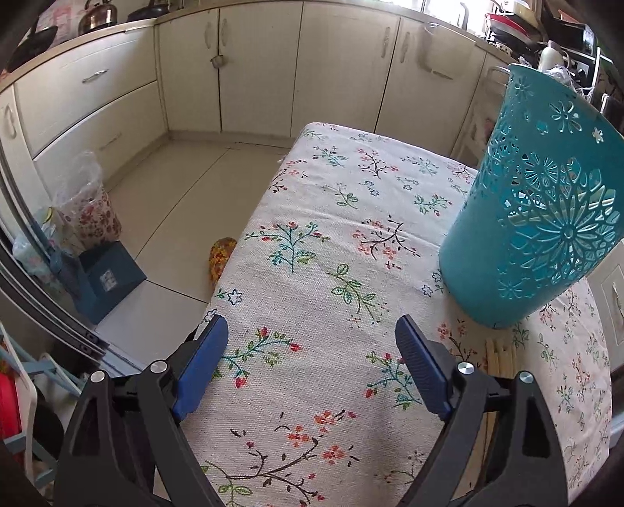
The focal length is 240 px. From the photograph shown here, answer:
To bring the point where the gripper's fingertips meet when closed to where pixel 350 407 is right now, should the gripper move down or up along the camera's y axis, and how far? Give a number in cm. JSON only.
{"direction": "down", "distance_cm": 4.3}

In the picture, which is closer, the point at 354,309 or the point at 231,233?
the point at 354,309

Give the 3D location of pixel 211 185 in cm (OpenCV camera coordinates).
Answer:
(-39.4, -27.3, 87.4)

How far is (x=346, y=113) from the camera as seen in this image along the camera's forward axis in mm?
878

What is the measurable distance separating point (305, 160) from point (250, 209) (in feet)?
1.996

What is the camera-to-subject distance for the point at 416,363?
8.7 centimetres

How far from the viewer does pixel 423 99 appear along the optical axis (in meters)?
0.734

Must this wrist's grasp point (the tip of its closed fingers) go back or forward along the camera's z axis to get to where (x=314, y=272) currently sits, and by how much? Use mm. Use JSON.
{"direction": "forward", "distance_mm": 21}

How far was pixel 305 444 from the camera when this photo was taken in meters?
0.087

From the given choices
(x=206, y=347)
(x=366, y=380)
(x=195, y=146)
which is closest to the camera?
(x=206, y=347)

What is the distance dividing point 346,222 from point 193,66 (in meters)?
1.172

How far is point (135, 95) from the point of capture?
28.00 inches

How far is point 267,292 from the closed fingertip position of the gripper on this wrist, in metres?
0.028

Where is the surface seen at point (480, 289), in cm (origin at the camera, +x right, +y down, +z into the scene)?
(11.2, 2.4, 12.8)

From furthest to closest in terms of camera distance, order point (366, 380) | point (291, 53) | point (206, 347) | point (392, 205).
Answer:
point (291, 53) > point (392, 205) > point (366, 380) > point (206, 347)

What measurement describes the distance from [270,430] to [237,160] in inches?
42.68

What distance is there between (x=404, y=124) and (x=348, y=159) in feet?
2.697

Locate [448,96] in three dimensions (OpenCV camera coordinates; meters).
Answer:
(0.552, -0.625, 0.685)

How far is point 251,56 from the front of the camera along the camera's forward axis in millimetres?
727

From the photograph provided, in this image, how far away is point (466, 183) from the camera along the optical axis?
265mm

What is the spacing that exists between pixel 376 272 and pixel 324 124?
239 mm

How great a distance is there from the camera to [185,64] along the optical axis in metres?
0.751

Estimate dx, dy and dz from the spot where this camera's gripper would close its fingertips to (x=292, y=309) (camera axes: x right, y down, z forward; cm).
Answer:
(-1.0, -0.3, 0.3)

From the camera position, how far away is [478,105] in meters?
0.646

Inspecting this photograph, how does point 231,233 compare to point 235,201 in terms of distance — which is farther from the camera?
point 235,201

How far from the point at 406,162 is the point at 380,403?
0.262 meters

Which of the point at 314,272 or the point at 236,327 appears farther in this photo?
the point at 314,272
